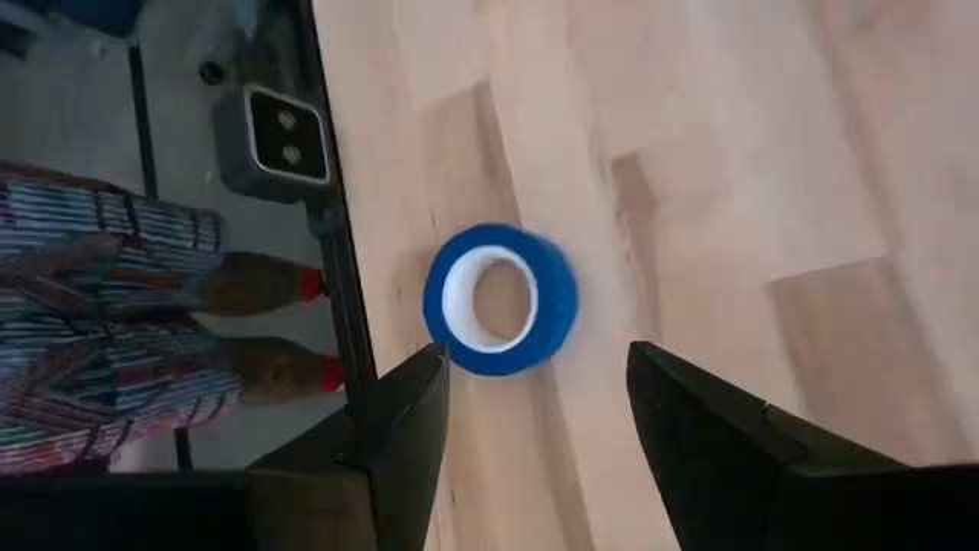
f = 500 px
1. How far in front of the end effector tip, along its axis, is the blue tape roll at x=500, y=300 in metres? Reply in plain English.
The fingertips would draw even with the blue tape roll at x=500, y=300 after a forward move of 0.115 m.
2. My fingers vs the blue tape roll at x=500, y=300: how far apart, left to right in metres? Reply in plain English.
Measured sideways from the fingers, the position of the blue tape roll at x=500, y=300 is 0.010 m to the left.
